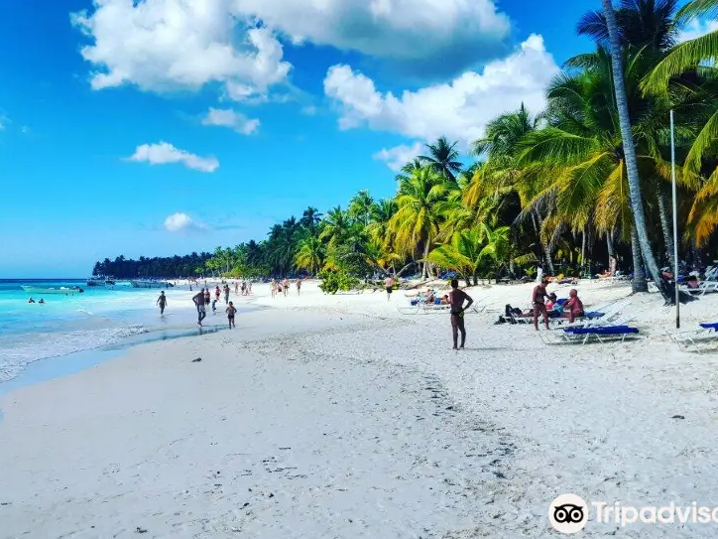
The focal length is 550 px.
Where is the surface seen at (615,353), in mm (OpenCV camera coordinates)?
(4647, 1530, 10276)

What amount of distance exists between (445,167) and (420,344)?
38.5 meters

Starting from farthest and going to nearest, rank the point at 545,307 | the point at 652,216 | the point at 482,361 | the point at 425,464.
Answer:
the point at 652,216, the point at 545,307, the point at 482,361, the point at 425,464

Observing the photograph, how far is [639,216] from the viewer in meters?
15.7

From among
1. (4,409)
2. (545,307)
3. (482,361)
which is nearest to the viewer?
(4,409)

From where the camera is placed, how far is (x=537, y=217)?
33.9 m

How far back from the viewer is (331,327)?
20594 mm

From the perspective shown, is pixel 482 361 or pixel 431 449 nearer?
pixel 431 449

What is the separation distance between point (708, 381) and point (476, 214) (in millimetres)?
28458

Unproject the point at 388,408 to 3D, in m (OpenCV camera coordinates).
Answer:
(0.38, 1.83, 7.27)

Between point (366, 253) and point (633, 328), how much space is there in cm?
3668

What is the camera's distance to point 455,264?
1244 inches

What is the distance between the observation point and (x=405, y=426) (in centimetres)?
641

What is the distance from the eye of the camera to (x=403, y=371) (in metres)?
9.99

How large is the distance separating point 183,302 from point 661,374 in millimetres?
47338

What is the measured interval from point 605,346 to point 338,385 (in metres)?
5.63

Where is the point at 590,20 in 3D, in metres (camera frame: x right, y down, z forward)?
(9.65, -10.41, 23.30)

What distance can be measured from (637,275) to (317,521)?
56.5 ft

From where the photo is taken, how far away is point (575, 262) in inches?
1546

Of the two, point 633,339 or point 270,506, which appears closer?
point 270,506

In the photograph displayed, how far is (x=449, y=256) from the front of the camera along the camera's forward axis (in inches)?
1244

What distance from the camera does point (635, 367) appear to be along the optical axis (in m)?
8.86

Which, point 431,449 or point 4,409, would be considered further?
point 4,409
